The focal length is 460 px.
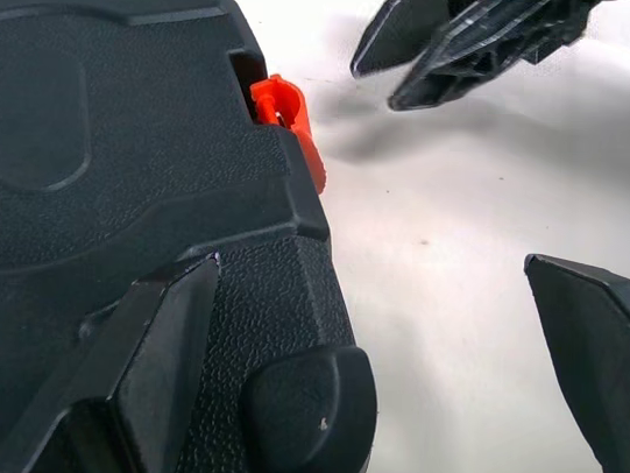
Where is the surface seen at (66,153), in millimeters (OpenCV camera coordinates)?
(-59, -20, 114)

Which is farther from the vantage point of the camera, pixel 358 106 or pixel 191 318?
pixel 358 106

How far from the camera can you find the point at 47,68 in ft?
0.430

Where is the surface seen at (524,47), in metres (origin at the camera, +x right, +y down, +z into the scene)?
(0.075, -0.068, 0.161)

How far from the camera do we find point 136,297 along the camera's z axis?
7.8 centimetres

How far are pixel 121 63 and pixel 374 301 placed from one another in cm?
10.4

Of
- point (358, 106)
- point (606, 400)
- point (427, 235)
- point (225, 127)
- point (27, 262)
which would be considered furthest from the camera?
point (358, 106)

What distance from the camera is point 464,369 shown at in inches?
5.52

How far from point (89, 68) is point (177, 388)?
9.9 cm

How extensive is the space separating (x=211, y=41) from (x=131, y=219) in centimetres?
6.7

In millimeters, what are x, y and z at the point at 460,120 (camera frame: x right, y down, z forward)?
(67, -53, 210)

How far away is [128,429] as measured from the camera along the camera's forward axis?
6.1cm

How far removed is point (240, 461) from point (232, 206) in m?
0.053

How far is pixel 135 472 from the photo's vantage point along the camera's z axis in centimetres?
6.5

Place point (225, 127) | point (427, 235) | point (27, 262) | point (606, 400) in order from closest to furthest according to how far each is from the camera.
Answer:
point (606, 400) < point (27, 262) < point (225, 127) < point (427, 235)

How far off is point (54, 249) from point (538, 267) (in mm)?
102

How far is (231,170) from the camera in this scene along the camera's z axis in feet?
0.367

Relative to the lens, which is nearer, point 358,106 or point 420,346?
point 420,346

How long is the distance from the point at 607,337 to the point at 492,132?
15.4cm

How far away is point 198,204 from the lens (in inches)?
4.18

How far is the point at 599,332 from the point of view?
73 mm

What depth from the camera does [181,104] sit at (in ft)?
0.409

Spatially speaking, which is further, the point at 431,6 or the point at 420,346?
the point at 431,6
